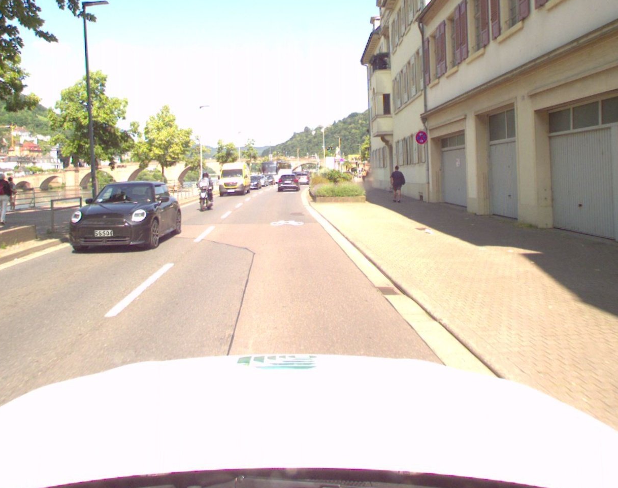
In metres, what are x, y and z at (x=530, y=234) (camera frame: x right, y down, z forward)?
(4.80, -0.28, 11.30)

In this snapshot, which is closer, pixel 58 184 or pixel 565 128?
pixel 565 128

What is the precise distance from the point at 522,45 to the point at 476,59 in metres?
3.14

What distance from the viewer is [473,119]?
623 inches

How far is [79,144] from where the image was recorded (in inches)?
1192

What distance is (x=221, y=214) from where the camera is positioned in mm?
18671

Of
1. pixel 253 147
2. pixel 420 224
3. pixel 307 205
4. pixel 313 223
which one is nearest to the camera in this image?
pixel 420 224

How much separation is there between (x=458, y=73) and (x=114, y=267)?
45.0 ft

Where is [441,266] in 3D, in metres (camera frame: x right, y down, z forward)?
(1.98, 0.29, 7.82)

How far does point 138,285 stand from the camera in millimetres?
6558

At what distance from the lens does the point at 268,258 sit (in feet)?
28.8

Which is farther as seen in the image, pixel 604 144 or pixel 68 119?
pixel 68 119

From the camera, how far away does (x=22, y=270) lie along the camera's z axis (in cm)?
785

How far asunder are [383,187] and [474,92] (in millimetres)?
22091

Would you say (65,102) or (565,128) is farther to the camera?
(65,102)

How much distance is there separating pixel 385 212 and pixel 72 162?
2266cm

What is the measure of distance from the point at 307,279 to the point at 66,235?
7.54m

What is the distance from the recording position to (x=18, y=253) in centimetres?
949

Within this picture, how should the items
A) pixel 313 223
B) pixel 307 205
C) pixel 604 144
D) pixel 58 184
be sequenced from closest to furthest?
pixel 604 144, pixel 313 223, pixel 307 205, pixel 58 184

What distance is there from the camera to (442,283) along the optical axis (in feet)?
22.0

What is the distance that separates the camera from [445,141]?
20714 mm

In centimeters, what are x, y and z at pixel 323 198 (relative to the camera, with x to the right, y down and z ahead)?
(63, -231, 2444)

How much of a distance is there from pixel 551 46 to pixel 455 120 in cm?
644
